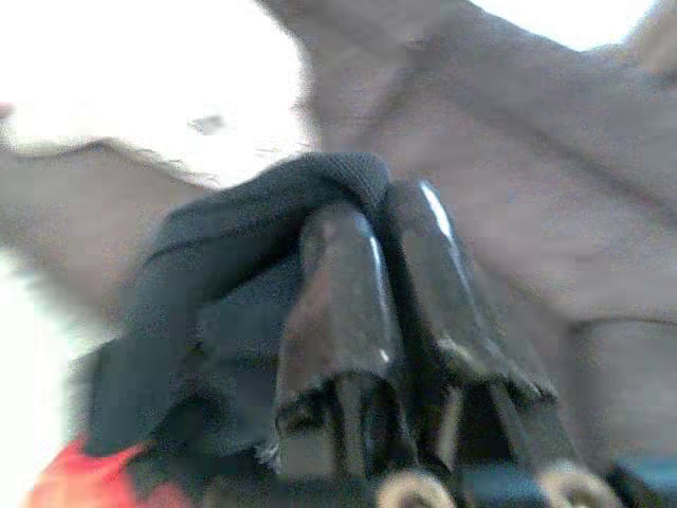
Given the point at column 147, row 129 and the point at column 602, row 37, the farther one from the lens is the point at column 602, row 37.
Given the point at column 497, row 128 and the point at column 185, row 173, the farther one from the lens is the point at column 497, row 128.
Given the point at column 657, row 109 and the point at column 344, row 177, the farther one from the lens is the point at column 657, row 109.
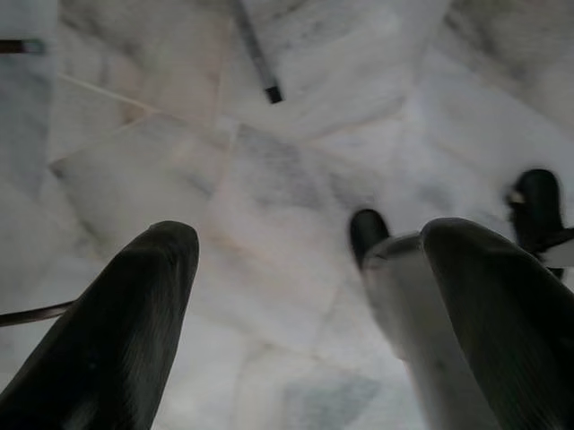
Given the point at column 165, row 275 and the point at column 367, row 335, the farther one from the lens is the point at column 367, row 335.
